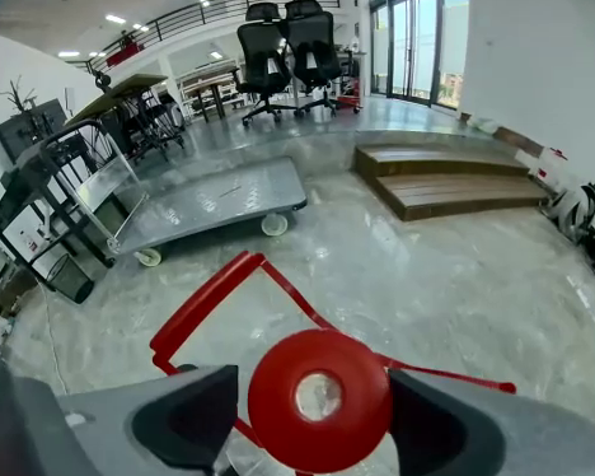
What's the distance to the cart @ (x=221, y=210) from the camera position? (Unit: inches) 34.3 in
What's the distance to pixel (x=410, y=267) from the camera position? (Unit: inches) 27.7 in
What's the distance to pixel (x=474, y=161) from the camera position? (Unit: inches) 42.7 in
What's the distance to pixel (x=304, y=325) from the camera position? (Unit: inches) 23.2 in
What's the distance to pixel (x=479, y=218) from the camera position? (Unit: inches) 35.0 in
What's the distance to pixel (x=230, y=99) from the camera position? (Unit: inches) 211.2 in
